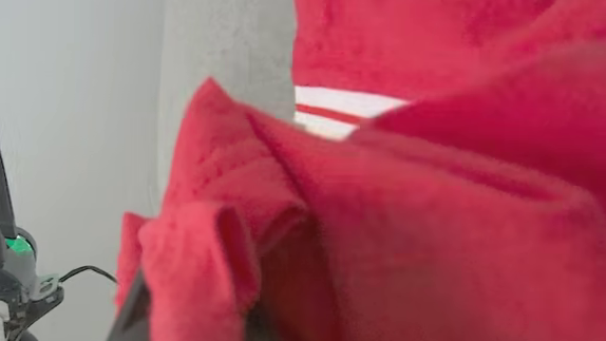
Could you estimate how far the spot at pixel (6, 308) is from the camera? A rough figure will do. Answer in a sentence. The spot at pixel (6, 308) sits about 24 centimetres away.
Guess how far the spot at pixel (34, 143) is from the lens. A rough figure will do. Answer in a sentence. I'd estimate 61 centimetres.
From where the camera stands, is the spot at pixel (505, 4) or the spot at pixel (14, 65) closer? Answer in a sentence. That would be the spot at pixel (505, 4).
